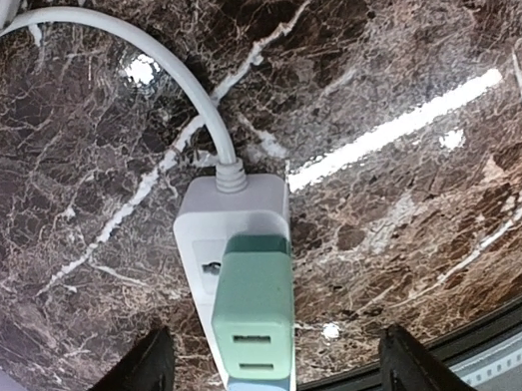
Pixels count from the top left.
Q1. Relative to the claw's center line in the wrist camera, how far up or down is the strip at 202,222?
A1. Target offset 10 millimetres up.

Q2. Looking at this photo, what's the depth of the strip at 202,222?
A2. Depth: 136 millimetres.

Q3. Is the strip at 202,222 sitting left or right of the fingertips?
A3. The strip at 202,222? left.

